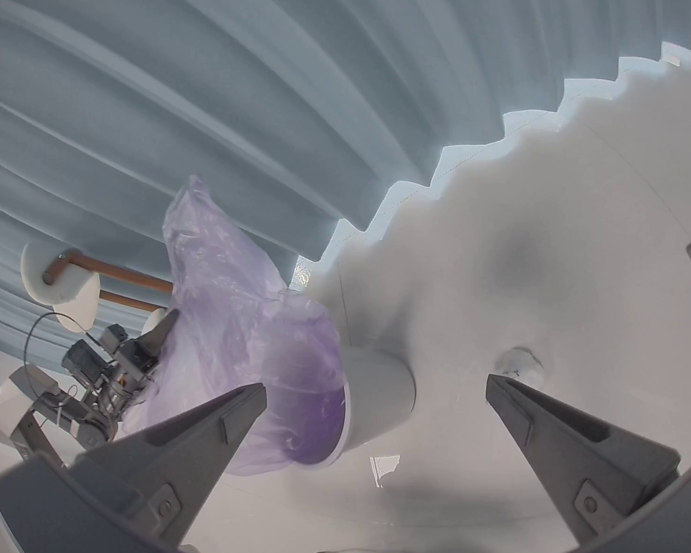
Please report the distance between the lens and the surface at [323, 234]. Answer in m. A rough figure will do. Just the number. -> 0.73
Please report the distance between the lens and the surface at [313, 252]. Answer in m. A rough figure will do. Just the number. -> 0.75
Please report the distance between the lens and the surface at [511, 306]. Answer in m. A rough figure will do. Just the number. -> 0.38
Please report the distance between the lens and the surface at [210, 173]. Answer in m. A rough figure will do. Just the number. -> 0.48
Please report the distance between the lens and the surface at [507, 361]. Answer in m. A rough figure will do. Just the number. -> 0.35
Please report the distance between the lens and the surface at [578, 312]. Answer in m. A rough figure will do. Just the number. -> 0.29
